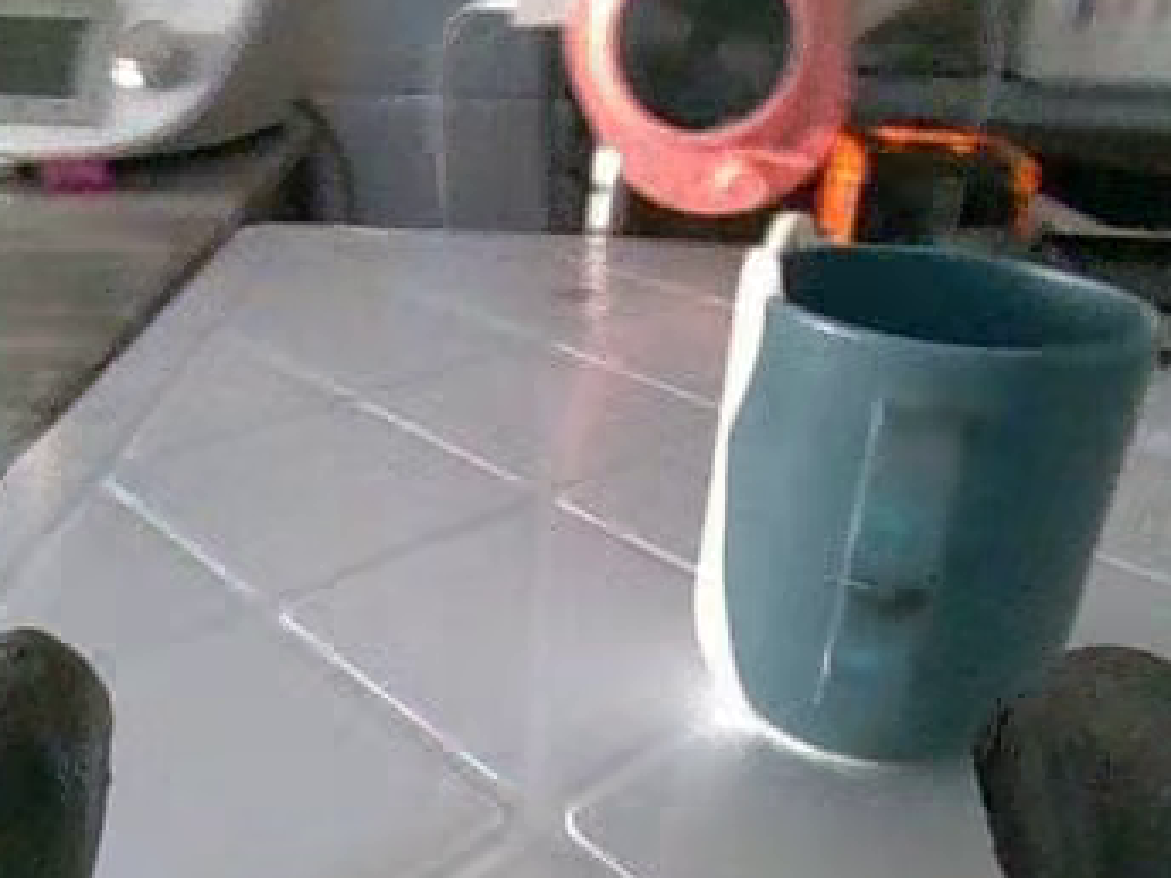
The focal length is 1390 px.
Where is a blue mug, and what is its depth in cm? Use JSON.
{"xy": [927, 495], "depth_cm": 23.9}
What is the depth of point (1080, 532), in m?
0.253
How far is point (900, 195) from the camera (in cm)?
62.3
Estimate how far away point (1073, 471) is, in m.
0.241
